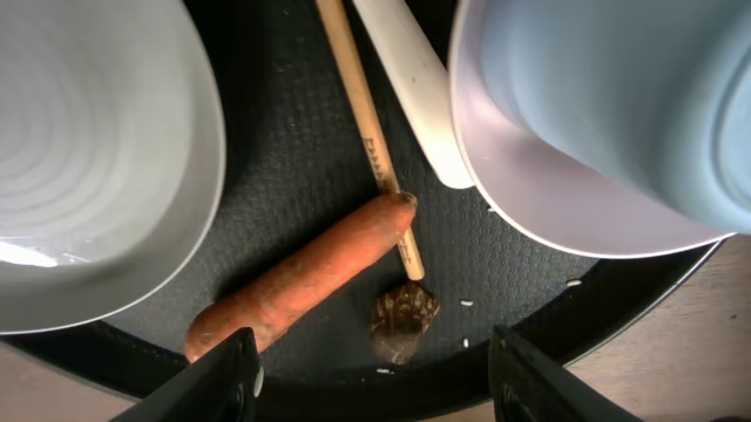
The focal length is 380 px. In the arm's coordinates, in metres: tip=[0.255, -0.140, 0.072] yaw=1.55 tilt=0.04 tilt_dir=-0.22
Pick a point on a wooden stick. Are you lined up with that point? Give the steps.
Wooden stick: at (390, 186)
Spot straight below the gripper: (375, 229)
Error right in the image ≈ 0.005 m
Error up in the image ≈ 0.010 m
Image right, in the arm's axes = (cos(yaw), sin(yaw)) = (cos(1.55), sin(1.55)) = (0.021, 1.000)
Image up, in the arm's axes = (-sin(yaw), cos(yaw)) = (-1.000, 0.021)
Move = error right × image right + error up × image up = 0.005 × (0.021, 1.000) + 0.010 × (-1.000, 0.021) = (-0.010, 0.005) m
Target = tip + move = (0.255, -0.140) + (-0.010, 0.005) = (0.245, -0.135) m
Distance to move = √((-0.010)² + 0.005²) = 0.011 m
Lined up (within 0.02 m)? 0.011 < 0.02, so yes
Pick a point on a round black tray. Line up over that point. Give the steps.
Round black tray: at (298, 171)
Spot straight below the gripper: (375, 229)
Error right in the image ≈ -0.032 m
Error up in the image ≈ 0.014 m
Image right, in the arm's axes = (cos(yaw), sin(yaw)) = (cos(1.55), sin(1.55)) = (0.021, 1.000)
Image up, in the arm's axes = (-sin(yaw), cos(yaw)) = (-1.000, 0.021)
Move = error right × image right + error up × image up = -0.032 × (0.021, 1.000) + 0.014 × (-1.000, 0.021) = (-0.015, -0.032) m
Target = tip + move = (0.255, -0.140) + (-0.015, -0.032) = (0.240, -0.172) m
Distance to move = √((-0.015)² + (-0.032)²) = 0.035 m
Lined up before the move (within 0.02 m)? 0.035 ≥ 0.02, so no
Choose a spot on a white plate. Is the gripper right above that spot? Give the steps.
White plate: at (582, 215)
Spot straight below the gripper: (375, 229)
Error right in the image ≈ 0.068 m
Error up in the image ≈ 0.015 m
Image right, in the arm's axes = (cos(yaw), sin(yaw)) = (cos(1.55), sin(1.55)) = (0.021, 1.000)
Image up, in the arm's axes = (-sin(yaw), cos(yaw)) = (-1.000, 0.021)
Move = error right × image right + error up × image up = 0.068 × (0.021, 1.000) + 0.015 × (-1.000, 0.021) = (-0.014, 0.068) m
Target = tip + move = (0.255, -0.140) + (-0.014, 0.068) = (0.241, -0.072) m
Distance to move = √((-0.014)² + 0.068²) = 0.069 m
Lined up (within 0.02 m)? 0.069 ≥ 0.02, so no
